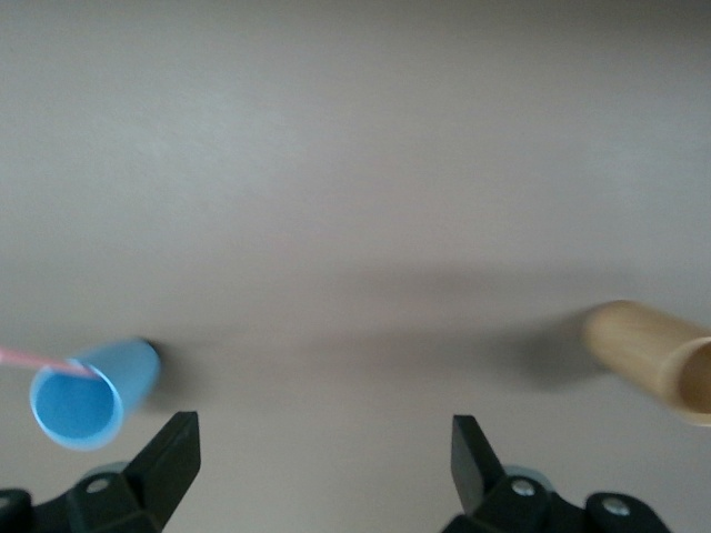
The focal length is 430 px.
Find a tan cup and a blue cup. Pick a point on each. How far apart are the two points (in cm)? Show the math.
Tan cup: at (654, 356), depth: about 37.7 cm
Blue cup: at (89, 395), depth: about 42.7 cm
Offset in the image plane: about 53.5 cm
Depth offset = 42.7 - 37.7 = 5.0 cm
Straight-line distance = sqrt(offset in the image plane^2 + depth offset^2) = sqrt(53.5^2 + 5.0^2) = 53.7 cm
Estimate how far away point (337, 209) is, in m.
0.453
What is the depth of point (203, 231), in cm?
45.7
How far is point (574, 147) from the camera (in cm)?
44.4
